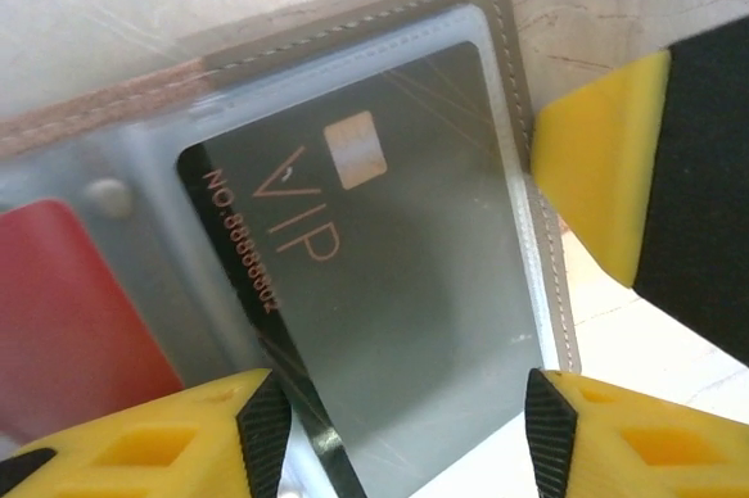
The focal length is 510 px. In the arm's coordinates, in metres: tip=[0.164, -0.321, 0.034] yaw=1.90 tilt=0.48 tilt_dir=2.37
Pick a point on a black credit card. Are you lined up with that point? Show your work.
Black credit card: pixel (387, 283)
Going straight down, the gripper lands at: (393, 378)
Gap right in the picture ≈ 0.000 m
Gap up in the picture ≈ 0.020 m
Picture right, in the arm's axes = (cos(yaw), sin(yaw)) = (cos(1.90), sin(1.90)) = (-0.323, 0.946)
Picture up, in the arm's axes = (-sin(yaw), cos(yaw)) = (-0.946, -0.323)
Move = gap right × picture right + gap up × picture up = 0.000 × (-0.323, 0.946) + 0.020 × (-0.946, -0.323) = (-0.019, -0.006) m
Target = tip + move = (0.164, -0.321) + (-0.019, -0.006) = (0.145, -0.327) m
Distance to move = √((-0.019)² + (-0.006)²) = 0.01992 m
Lined up (within 0.02 m)? 0.01992 < 0.02, so yes
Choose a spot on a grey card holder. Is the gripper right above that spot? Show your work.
Grey card holder: pixel (513, 31)
Going straight down, the gripper lands at: (393, 378)
Gap right in the picture ≈ 0.031 m
Gap up in the picture ≈ 0.066 m
Picture right, in the arm's axes = (cos(yaw), sin(yaw)) = (cos(1.90), sin(1.90)) = (-0.323, 0.946)
Picture up, in the arm's axes = (-sin(yaw), cos(yaw)) = (-0.946, -0.323)
Move = gap right × picture right + gap up × picture up = 0.031 × (-0.323, 0.946) + 0.066 × (-0.946, -0.323) = (-0.072, 0.008) m
Target = tip + move = (0.164, -0.321) + (-0.072, 0.008) = (0.092, -0.313) m
Distance to move = √((-0.072)² + 0.008²) = 0.072 m
Lined up (within 0.02 m)? 0.072 ≥ 0.02, so no
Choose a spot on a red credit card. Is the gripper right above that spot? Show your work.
Red credit card: pixel (64, 307)
Going straight down, the gripper lands at: (393, 378)
Gap right in the picture ≈ -0.052 m
Gap up in the picture ≈ 0.025 m
Picture right, in the arm's axes = (cos(yaw), sin(yaw)) = (cos(1.90), sin(1.90)) = (-0.323, 0.946)
Picture up, in the arm's axes = (-sin(yaw), cos(yaw)) = (-0.946, -0.323)
Move = gap right × picture right + gap up × picture up = -0.052 × (-0.323, 0.946) + 0.025 × (-0.946, -0.323) = (-0.007, -0.057) m
Target = tip + move = (0.164, -0.321) + (-0.007, -0.057) = (0.157, -0.378) m
Distance to move = √((-0.007)² + (-0.057)²) = 0.057 m
Lined up (within 0.02 m)? 0.057 ≥ 0.02, so no
